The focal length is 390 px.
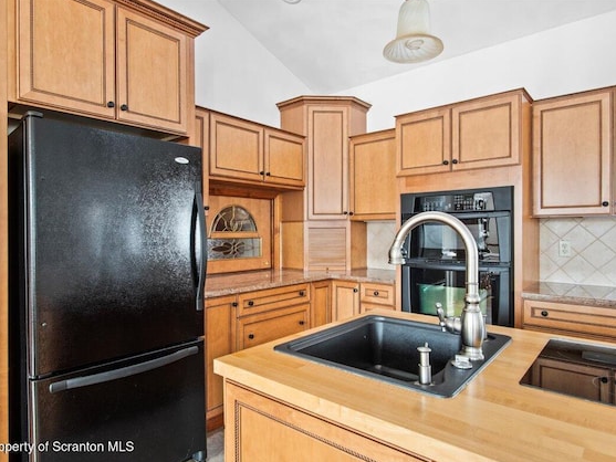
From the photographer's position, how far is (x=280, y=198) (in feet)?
12.1

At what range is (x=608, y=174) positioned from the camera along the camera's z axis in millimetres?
2441

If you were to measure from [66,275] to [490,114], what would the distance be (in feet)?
8.63

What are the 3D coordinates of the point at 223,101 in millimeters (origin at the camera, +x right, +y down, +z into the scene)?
(-712, -1097, 3308)

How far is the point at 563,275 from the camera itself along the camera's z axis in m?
2.85

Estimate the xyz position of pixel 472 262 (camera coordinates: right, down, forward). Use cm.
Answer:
(43, 8, 105)

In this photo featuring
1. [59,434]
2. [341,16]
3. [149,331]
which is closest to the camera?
[59,434]

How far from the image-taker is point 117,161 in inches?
66.0

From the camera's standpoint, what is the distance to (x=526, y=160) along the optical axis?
2.63 metres

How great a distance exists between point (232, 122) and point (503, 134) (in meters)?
1.85

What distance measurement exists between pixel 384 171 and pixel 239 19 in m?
1.81

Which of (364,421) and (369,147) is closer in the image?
(364,421)

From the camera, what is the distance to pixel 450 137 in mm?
2843

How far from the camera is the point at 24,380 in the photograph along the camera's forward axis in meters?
1.47

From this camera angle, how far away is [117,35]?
1846 mm

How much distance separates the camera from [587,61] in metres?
2.77

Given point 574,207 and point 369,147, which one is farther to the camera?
point 369,147

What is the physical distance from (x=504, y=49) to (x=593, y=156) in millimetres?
1137

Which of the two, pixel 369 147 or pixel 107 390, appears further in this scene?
pixel 369 147

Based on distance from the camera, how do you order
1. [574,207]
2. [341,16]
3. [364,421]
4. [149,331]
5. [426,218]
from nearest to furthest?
[364,421] → [426,218] → [149,331] → [574,207] → [341,16]

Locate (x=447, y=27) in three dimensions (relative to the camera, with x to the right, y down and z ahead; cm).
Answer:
(103, -152, 298)

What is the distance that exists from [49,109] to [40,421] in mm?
1256
